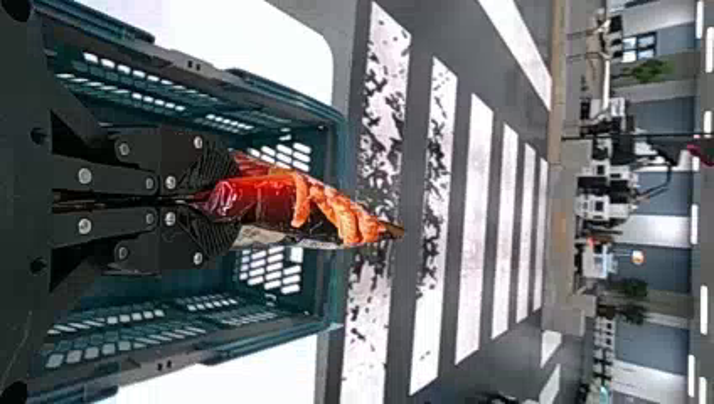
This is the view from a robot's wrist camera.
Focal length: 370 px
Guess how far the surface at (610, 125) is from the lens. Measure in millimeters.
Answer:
Looks like 7587 millimeters.
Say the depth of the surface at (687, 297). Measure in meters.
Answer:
Around 11.079 meters.
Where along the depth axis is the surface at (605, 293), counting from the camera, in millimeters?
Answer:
That's 12224 millimeters.
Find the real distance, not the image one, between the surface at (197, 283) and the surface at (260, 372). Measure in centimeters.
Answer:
I get 15.8 centimeters.
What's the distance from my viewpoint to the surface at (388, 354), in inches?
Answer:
Estimated at 84.0 inches.
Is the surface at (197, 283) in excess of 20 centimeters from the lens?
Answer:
yes
